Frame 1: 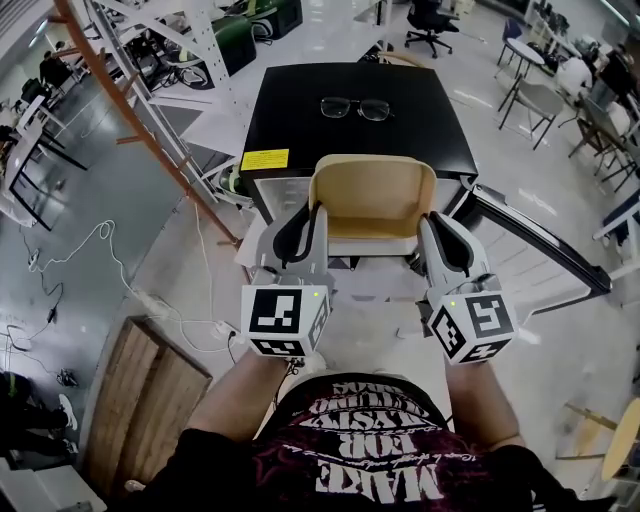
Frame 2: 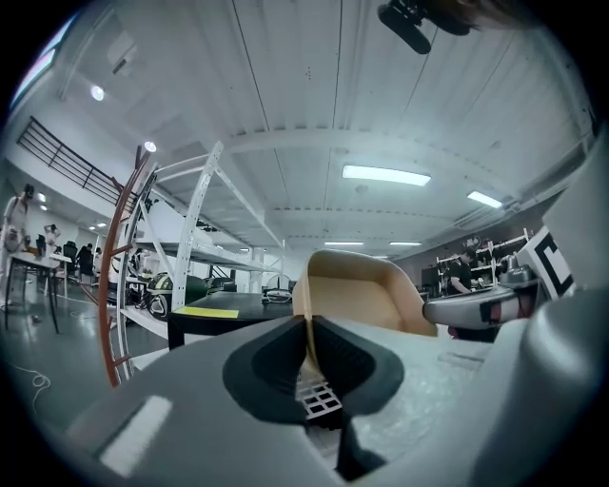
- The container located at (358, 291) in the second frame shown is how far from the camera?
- 0.18 meters
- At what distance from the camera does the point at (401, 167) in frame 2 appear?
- 1.70 meters
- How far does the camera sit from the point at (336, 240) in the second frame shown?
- 4.35 meters
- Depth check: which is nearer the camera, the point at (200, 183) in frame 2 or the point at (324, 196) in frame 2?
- The point at (200, 183) in frame 2
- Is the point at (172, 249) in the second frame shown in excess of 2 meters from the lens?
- Nope
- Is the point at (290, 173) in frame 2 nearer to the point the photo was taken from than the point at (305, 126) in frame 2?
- Nope
